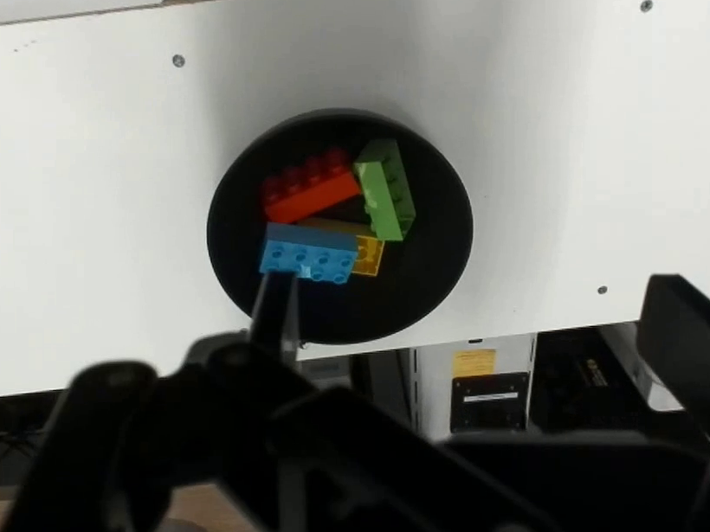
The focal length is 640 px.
Q1. distance camera the bowl seen at <430, 272>
Tell me briefly.
A1. 462mm, roughly.

Q2. distance camera point <92, 235>
Tell me briefly.
A2. 463mm, roughly.

Q3. distance camera point <449, 93>
Tell me briefly.
A3. 445mm, roughly.

Q4. distance camera point <86, 317>
Tell me briefly.
A4. 500mm, roughly.

